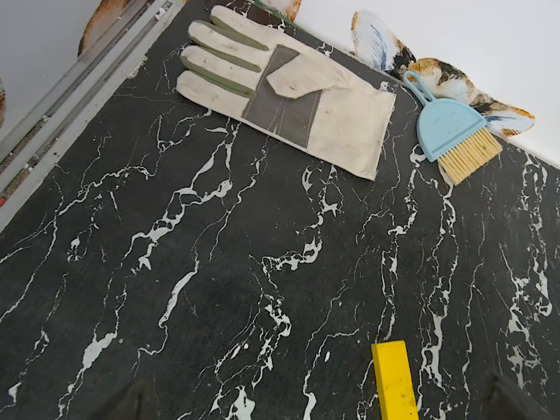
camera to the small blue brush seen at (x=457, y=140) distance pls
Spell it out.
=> Forty-four centimetres
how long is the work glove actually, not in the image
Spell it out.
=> Twenty-four centimetres
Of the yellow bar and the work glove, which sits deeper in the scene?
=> The work glove
